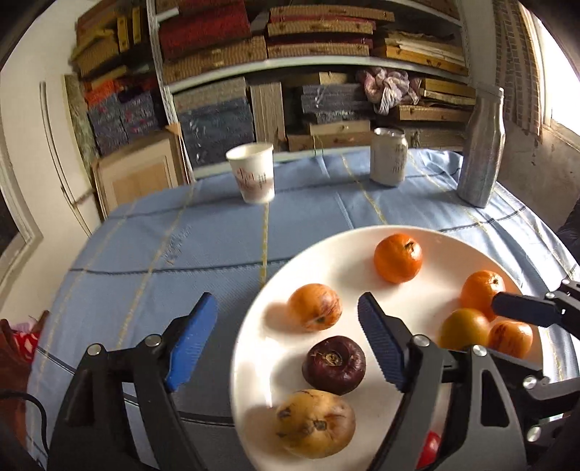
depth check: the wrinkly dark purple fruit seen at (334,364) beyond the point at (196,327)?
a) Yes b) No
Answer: a
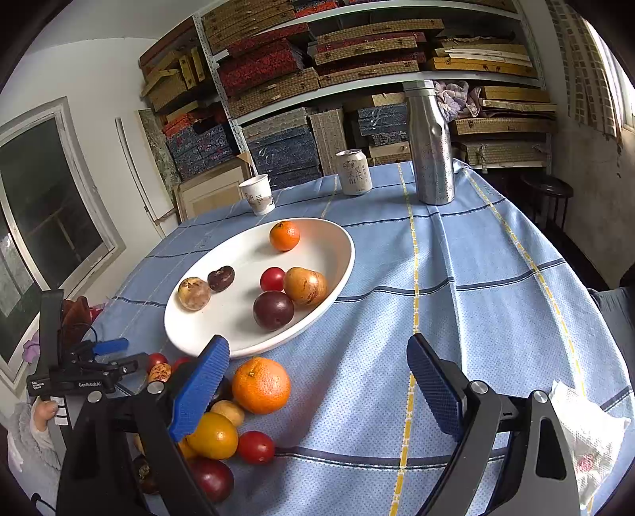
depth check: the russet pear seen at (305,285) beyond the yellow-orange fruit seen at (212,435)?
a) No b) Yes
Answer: b
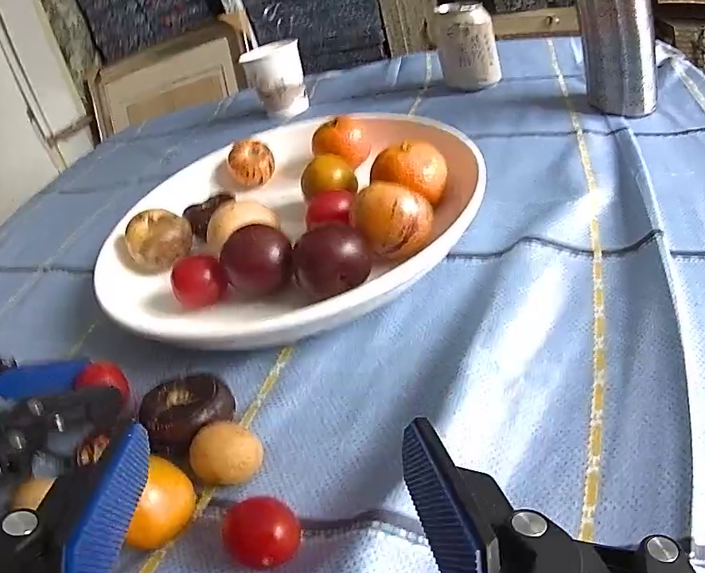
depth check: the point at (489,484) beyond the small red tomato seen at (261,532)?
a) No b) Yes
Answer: a
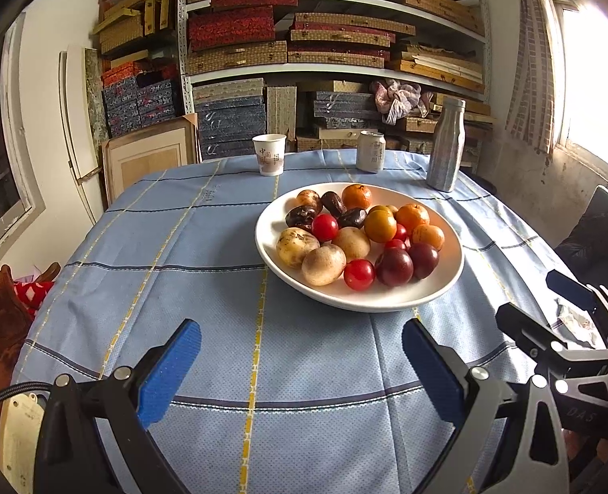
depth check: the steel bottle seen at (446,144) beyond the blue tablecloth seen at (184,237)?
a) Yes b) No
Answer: a
